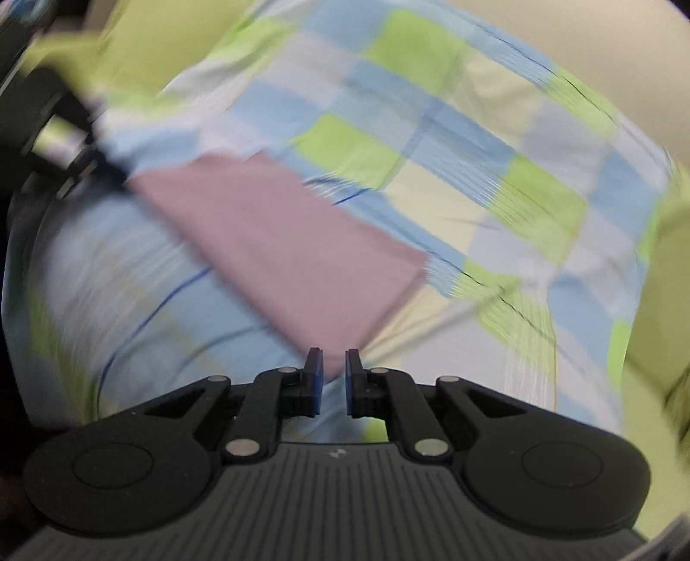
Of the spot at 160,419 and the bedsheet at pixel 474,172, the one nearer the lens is the spot at 160,419.
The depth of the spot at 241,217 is 291 mm.
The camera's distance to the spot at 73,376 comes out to 182 mm.
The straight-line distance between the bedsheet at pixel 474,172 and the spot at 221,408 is 591 mm.
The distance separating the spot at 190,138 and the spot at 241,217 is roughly 198 mm.
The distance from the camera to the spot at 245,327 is 213 mm.
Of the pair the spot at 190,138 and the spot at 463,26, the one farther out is the spot at 463,26.
